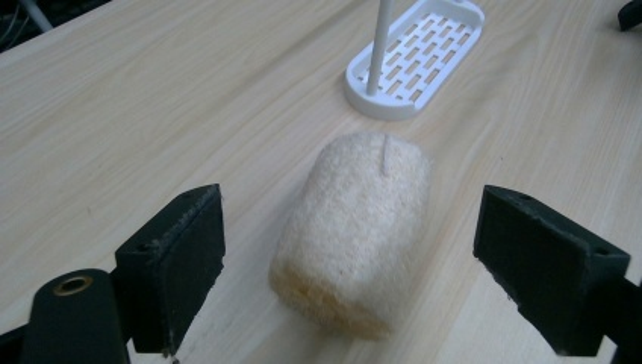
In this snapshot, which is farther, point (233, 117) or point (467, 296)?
point (233, 117)

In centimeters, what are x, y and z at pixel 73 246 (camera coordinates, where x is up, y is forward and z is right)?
(-3.7, 19.0, -14.5)

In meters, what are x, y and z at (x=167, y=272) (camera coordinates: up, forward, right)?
(-0.018, 0.065, -0.030)

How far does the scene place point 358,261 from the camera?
126mm

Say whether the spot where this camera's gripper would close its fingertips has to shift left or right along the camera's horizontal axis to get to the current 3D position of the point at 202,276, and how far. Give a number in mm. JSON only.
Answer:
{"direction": "left", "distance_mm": 39}

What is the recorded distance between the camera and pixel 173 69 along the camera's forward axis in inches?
10.81

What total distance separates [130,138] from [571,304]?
0.257 metres

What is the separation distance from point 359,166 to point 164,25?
26.8 centimetres

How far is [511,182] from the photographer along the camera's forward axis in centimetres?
21.7

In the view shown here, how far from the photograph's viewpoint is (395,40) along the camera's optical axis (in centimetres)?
29.5

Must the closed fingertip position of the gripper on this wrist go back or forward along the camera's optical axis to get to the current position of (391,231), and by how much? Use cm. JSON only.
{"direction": "forward", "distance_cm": 2.4}

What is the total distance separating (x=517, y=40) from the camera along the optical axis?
30.4 cm

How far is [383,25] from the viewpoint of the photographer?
19.2 centimetres

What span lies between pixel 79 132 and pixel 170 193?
0.305 feet

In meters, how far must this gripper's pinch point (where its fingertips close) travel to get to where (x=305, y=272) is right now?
0.032

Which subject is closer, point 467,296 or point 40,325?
point 40,325

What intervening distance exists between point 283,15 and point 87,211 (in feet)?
0.788

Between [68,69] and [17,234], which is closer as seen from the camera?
[17,234]

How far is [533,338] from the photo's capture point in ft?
0.546

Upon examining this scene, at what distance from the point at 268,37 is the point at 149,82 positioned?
0.364ft

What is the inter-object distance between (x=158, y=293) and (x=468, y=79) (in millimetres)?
280

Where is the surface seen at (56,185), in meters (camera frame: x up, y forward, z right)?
(-0.002, 0.212, -0.172)

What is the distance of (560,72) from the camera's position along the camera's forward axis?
0.918 feet

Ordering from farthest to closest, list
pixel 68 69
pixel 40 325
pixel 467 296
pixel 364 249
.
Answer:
pixel 68 69
pixel 467 296
pixel 364 249
pixel 40 325

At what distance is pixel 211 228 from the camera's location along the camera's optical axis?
0.284 ft

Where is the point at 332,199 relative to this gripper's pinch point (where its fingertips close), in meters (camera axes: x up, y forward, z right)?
(0.000, 0.029, -0.005)

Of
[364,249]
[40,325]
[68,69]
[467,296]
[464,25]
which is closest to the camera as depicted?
[40,325]
